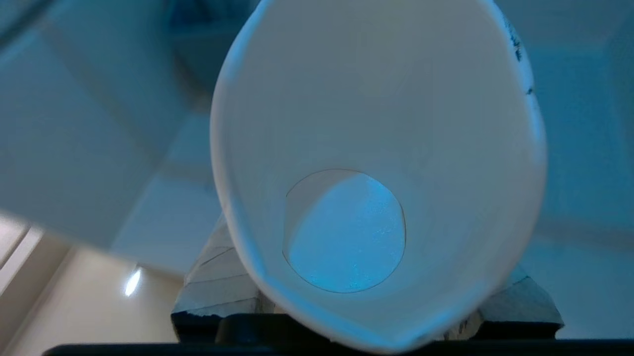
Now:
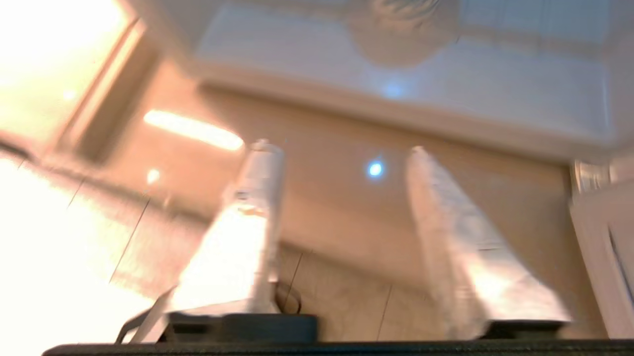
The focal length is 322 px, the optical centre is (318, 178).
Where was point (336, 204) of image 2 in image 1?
out of view
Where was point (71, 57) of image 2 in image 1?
out of view
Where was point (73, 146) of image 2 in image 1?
out of view
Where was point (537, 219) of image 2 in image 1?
out of view
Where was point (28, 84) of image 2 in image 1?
out of view
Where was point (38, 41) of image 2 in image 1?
out of view
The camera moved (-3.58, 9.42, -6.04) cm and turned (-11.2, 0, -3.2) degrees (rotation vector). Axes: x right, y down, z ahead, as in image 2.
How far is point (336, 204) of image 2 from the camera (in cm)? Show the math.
Match in image 1: out of view, so can't triangulate
Estimated depth ≈ 27.3 cm
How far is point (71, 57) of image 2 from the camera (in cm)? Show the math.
Match in image 1: out of view, so can't triangulate
Estimated depth ≈ 36.7 cm
